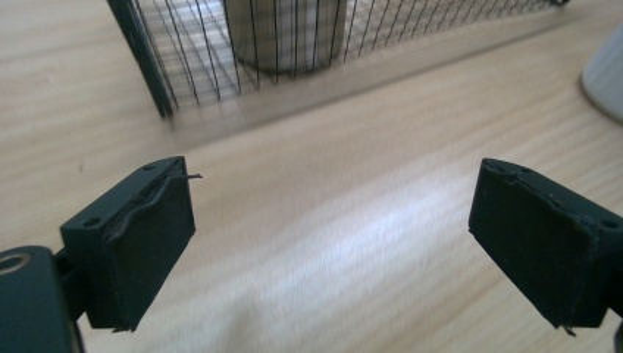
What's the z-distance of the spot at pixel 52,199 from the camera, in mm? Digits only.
166
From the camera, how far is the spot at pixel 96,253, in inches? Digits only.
2.4
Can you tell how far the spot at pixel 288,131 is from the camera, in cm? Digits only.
19.7
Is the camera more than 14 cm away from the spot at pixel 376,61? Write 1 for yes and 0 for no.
1
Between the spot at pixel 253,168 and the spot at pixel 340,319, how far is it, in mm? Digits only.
91
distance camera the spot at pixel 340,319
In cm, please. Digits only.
13.7
